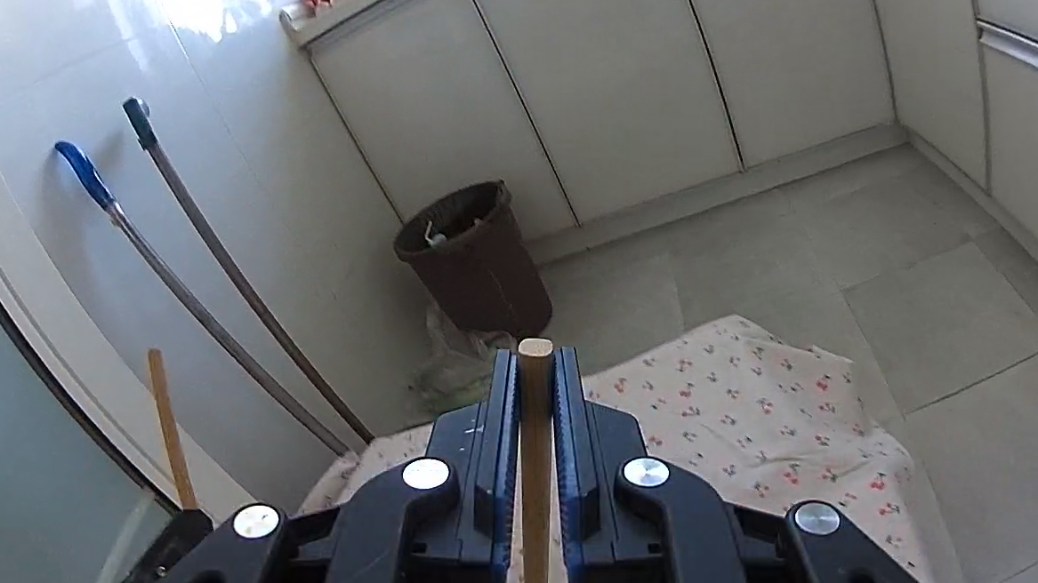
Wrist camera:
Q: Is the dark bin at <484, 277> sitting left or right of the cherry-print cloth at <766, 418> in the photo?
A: left
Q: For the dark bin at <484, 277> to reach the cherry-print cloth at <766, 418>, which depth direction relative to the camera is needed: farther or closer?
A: closer
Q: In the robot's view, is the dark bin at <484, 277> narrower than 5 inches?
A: No.
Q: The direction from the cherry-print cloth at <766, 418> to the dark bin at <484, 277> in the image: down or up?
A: up
